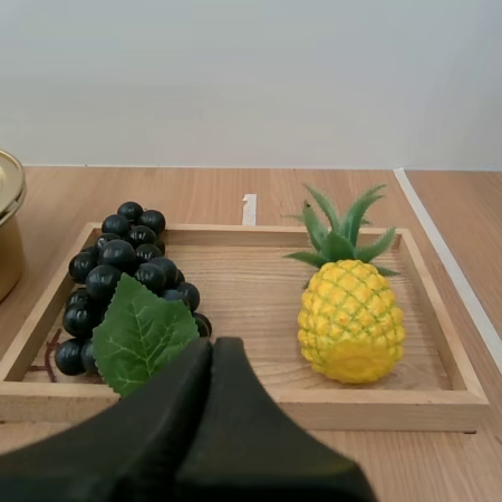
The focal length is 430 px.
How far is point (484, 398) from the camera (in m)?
0.222
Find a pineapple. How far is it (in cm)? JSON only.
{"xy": [350, 321], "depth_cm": 21.6}
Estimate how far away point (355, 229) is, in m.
0.279
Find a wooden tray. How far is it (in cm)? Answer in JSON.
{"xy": [324, 409], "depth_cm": 22.4}
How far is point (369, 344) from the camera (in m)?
0.215
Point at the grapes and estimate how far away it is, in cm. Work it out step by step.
Position in the image: (123, 262)
Edge pixels: (102, 250), (136, 259)
Apparent size = √((136 - 102)² + (259 - 250)²) = 35 px
Actual size ≈ 2.0 cm
Depth = focal length × actual size / apparent size = 430 × 2.0 / 35 = 24.6 cm
